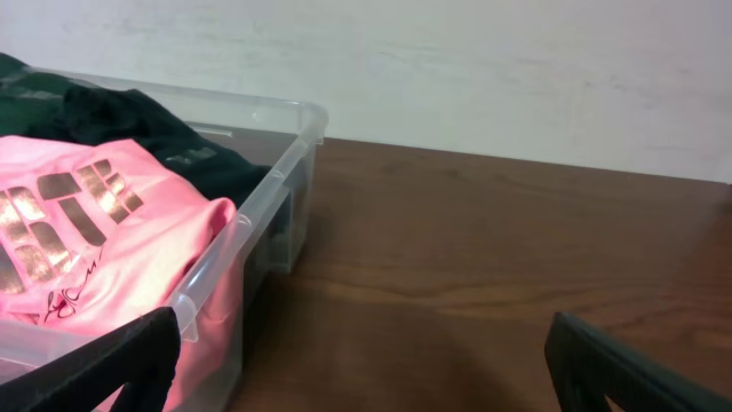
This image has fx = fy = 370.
**Question:** Is the container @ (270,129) within 2 inches of the gripper's line of approach? (Y/N)
**Answer:** N

**Question:** How much approach distance remains between the fingertips and the container?
**Answer:** 11 inches

**Question:** The pink cloth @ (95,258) — left of the gripper or not? (Y/N)
**Answer:** Y

**Question:** i need the depth for the pink cloth
**Answer:** 7 inches

